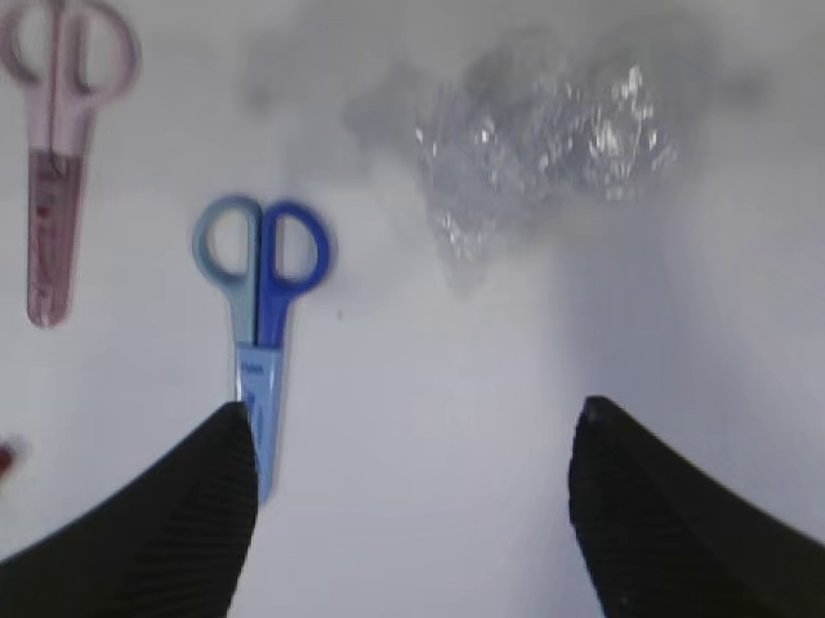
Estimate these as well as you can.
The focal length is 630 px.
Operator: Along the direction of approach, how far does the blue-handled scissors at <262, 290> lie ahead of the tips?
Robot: 12.6 cm in the pointing direction.
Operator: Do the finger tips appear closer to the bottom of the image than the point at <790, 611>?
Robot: No.
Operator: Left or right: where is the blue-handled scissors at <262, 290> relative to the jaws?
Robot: Left, as far as I can tell.
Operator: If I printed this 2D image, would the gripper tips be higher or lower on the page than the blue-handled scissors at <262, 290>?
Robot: In the 2D image, the gripper tips appear lower than the blue-handled scissors at <262, 290>.
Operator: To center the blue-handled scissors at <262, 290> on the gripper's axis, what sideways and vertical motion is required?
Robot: It's 5.5 cm to the left and 3.1 cm down.
